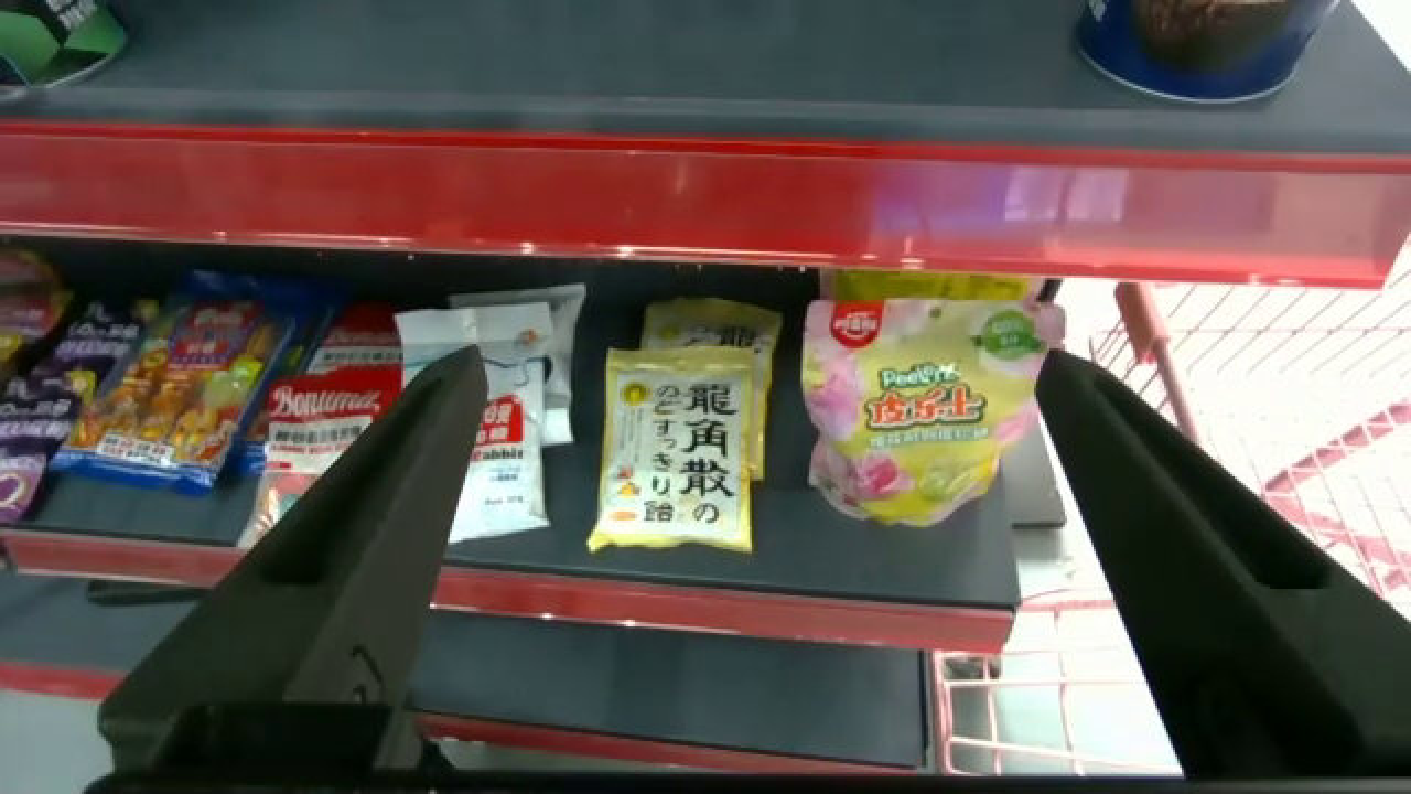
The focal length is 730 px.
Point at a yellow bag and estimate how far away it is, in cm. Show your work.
Location: (677, 451)
Edges: (605, 448), (750, 448)
Apparent span = 750 - 605 = 145 px
Physical span ~ 12.4 cm
Distance from the camera = focal length * physical span / apparent span = 730 * 12.4 / 145 = 62.4 cm
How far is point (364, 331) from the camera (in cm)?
72.8
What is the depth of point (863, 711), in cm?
88.5
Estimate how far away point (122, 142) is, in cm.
24.9
